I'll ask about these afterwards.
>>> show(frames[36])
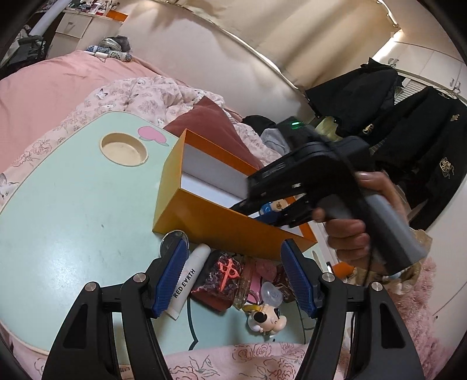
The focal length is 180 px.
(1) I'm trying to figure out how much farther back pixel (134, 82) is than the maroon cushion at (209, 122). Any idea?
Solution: About 8.8 inches
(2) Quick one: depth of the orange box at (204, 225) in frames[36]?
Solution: About 7.0 inches
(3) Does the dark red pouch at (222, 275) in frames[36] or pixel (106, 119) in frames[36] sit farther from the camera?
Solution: Pixel (106, 119) in frames[36]
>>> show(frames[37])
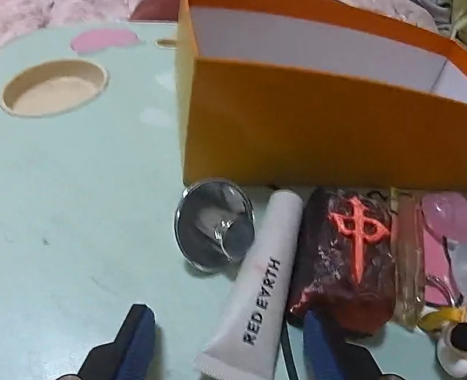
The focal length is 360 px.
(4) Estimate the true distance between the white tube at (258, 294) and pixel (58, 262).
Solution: About 3.3 inches
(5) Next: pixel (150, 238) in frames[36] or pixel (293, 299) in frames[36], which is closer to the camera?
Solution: Pixel (150, 238) in frames[36]
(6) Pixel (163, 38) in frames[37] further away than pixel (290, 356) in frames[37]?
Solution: Yes
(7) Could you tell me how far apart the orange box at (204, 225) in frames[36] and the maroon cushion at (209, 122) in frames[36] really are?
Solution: About 12.5 inches
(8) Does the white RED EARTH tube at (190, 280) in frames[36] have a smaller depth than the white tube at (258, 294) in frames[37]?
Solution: No
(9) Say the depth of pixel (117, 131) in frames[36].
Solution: About 9.0 inches
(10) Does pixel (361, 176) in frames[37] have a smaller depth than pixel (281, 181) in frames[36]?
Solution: No
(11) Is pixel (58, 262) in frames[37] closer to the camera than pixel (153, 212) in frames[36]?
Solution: Yes
